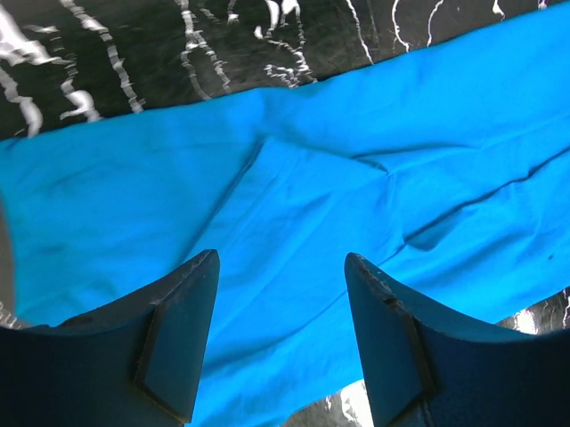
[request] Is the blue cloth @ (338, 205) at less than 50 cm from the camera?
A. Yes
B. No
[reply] A.
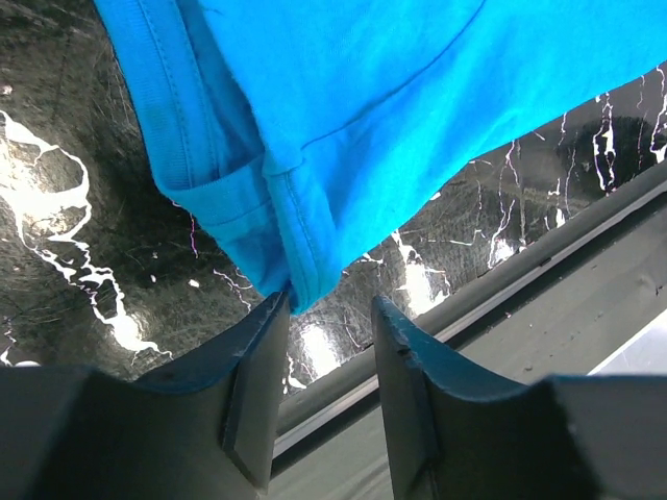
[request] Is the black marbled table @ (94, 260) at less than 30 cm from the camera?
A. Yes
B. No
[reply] A.
